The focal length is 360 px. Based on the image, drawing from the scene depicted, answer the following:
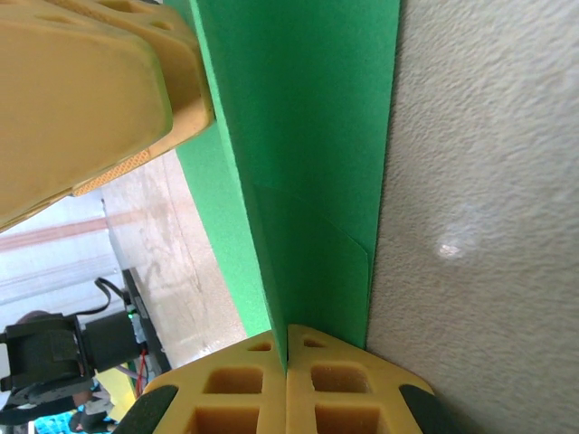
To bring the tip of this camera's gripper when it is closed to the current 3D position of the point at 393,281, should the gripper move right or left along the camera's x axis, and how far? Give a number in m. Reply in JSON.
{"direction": "right", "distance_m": 0.019}

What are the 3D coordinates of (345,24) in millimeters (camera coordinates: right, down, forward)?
(9, -30, 56)

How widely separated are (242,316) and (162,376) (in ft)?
0.195

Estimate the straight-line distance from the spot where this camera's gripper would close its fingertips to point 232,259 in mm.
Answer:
37

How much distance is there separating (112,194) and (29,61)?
463mm

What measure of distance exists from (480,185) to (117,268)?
2.644 feet

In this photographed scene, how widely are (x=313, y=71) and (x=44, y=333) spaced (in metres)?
0.444

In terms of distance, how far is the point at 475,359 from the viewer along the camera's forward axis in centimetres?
5.4

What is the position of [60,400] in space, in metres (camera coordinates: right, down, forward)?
(-0.244, 0.199, 0.380)

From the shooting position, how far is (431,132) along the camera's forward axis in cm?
5.2

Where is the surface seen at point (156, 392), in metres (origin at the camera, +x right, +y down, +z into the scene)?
(-0.023, 0.031, 0.062)

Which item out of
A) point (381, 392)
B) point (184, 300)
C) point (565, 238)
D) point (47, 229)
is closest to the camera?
point (565, 238)

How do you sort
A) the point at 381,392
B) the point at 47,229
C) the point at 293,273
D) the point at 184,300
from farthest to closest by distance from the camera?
the point at 47,229
the point at 184,300
the point at 293,273
the point at 381,392

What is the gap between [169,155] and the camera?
0.177 m

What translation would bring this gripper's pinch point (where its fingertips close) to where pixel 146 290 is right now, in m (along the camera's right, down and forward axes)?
(-0.160, 0.052, 0.307)

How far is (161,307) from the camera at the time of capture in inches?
12.82

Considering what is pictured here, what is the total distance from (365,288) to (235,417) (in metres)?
0.033

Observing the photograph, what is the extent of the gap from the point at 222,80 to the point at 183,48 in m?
0.015

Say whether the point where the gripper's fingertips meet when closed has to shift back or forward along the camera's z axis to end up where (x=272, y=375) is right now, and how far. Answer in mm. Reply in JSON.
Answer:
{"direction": "back", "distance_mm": 26}

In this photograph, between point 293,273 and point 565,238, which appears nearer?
point 565,238

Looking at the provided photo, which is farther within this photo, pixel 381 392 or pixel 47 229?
pixel 47 229

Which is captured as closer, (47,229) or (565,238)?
(565,238)

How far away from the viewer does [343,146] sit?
0.211 ft

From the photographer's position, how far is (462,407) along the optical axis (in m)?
0.058

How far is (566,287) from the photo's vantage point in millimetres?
41

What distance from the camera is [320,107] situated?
66mm

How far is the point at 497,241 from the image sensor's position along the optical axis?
0.047 metres
